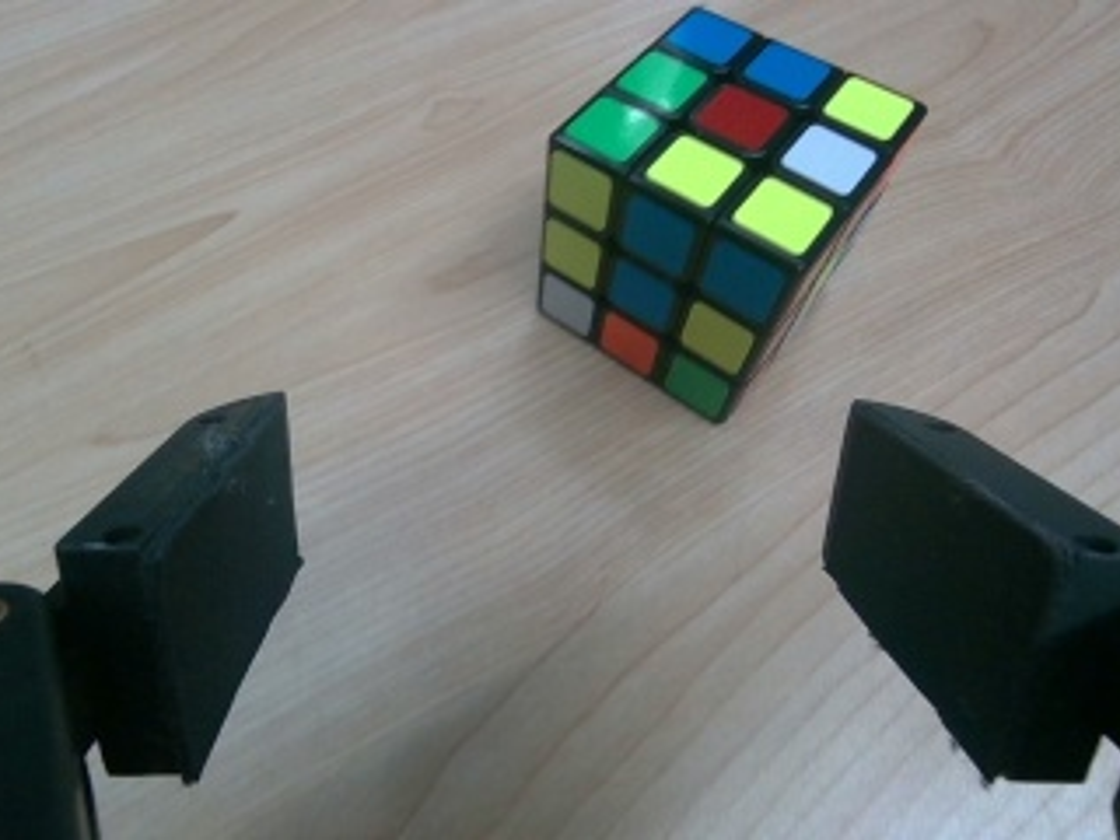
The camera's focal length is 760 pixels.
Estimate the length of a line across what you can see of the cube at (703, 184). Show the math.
Physical size ~ 7.6 cm
Edge pixels: (599, 347), (792, 46)
Size in the image = sqrt((792 - 599)**2 + (347 - 46)**2) = 358 px
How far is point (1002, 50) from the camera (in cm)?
24.9
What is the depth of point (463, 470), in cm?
17.6
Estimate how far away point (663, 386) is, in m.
0.18
